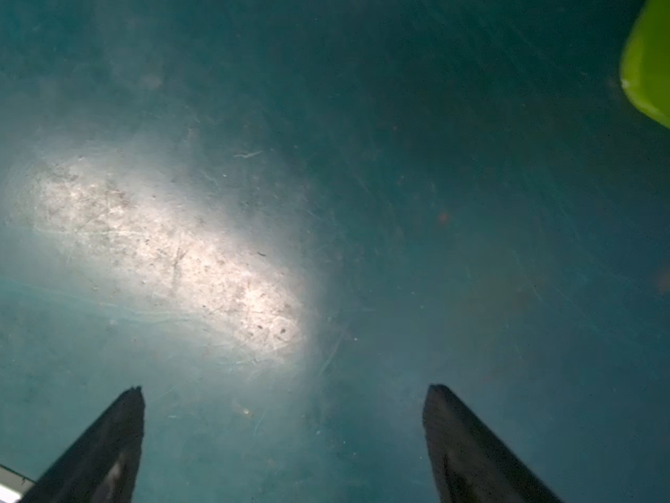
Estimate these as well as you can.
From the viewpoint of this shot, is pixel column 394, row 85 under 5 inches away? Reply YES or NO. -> NO
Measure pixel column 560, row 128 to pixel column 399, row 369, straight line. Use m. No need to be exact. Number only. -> 0.15
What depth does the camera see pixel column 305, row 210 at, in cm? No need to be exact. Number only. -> 19
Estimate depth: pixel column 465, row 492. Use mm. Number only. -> 92
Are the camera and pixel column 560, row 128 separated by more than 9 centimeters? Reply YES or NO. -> YES
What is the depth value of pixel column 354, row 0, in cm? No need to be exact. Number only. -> 16
